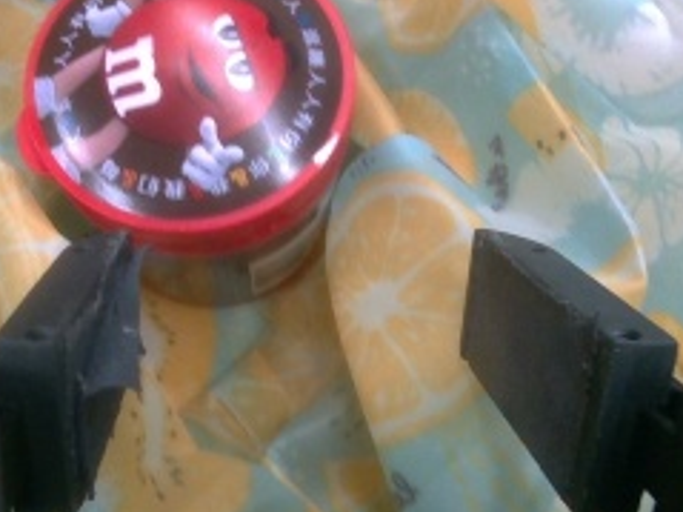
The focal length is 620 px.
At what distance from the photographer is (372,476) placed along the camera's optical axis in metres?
0.153

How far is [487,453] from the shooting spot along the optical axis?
123mm

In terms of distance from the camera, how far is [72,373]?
6.7cm

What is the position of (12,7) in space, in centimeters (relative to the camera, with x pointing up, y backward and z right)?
(7.5, -17.1, -9.9)

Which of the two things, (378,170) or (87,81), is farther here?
(378,170)

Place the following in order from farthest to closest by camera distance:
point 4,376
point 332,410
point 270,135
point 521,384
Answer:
point 332,410, point 270,135, point 521,384, point 4,376

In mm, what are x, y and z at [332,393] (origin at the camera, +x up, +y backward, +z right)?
(-35, -160, -3)

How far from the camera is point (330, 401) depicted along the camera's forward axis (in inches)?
6.28

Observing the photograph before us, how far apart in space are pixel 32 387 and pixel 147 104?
64 millimetres

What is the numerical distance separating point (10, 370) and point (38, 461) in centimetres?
1.1

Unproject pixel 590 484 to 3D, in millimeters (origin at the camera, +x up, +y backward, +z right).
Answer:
(-27, -80, 29)

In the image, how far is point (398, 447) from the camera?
0.138 m

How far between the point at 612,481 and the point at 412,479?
0.208 feet

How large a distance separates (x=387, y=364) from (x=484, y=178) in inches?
2.52

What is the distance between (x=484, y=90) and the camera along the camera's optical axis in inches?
6.89

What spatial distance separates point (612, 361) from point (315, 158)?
61 millimetres

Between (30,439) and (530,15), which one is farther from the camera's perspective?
(530,15)

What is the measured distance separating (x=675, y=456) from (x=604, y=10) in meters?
0.141

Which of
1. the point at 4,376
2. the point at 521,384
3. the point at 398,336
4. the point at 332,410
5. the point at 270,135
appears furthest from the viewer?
the point at 332,410

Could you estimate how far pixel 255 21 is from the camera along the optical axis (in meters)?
0.118

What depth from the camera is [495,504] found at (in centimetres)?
12.4

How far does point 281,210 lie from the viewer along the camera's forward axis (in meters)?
0.116

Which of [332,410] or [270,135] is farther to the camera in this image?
[332,410]
